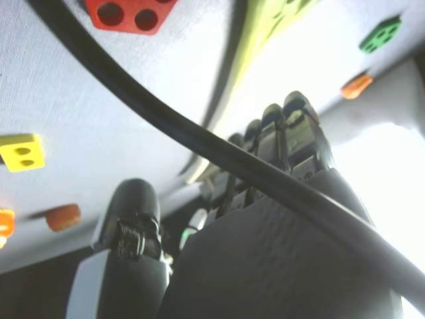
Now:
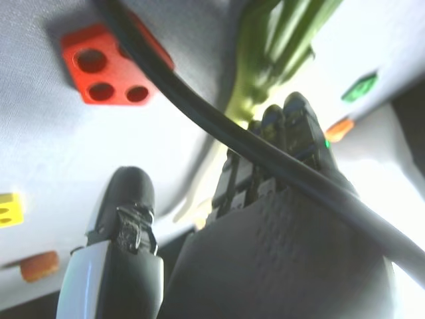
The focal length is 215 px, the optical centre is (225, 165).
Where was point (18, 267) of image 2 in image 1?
[44, 218]
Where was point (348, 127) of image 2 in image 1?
[366, 83]
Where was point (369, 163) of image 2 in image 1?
[386, 125]
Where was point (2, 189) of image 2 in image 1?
[23, 128]
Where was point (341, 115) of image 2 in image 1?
[358, 70]
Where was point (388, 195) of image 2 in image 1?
[404, 157]
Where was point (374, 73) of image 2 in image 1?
[397, 17]
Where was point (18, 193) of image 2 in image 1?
[39, 134]
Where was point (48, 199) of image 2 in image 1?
[67, 144]
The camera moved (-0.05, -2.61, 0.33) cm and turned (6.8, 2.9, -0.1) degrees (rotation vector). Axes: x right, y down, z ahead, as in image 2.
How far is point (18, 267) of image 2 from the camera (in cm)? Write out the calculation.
Match in image 1: (44, 218)
Lens distortion: too large to triangulate
Depth ≈ 30.2 cm
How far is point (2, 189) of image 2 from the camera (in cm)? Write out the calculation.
Match in image 1: (23, 128)
Lens distortion: too large to triangulate
Depth ≈ 14.8 cm
